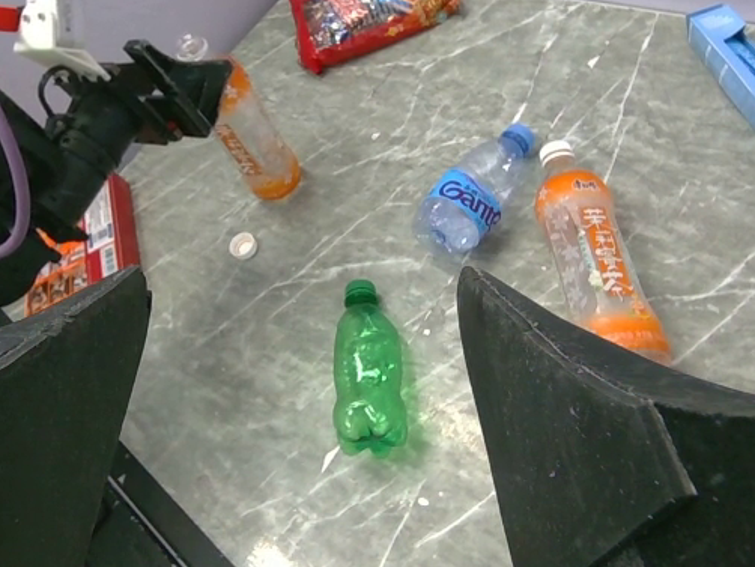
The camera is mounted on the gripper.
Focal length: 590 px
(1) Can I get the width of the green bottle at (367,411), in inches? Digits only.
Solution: 2.2
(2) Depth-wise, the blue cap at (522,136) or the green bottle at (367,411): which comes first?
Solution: green bottle
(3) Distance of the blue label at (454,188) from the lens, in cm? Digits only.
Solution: 53.4
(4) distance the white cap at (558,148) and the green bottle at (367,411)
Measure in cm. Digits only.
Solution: 29.7
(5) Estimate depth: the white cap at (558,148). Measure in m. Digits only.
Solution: 0.549
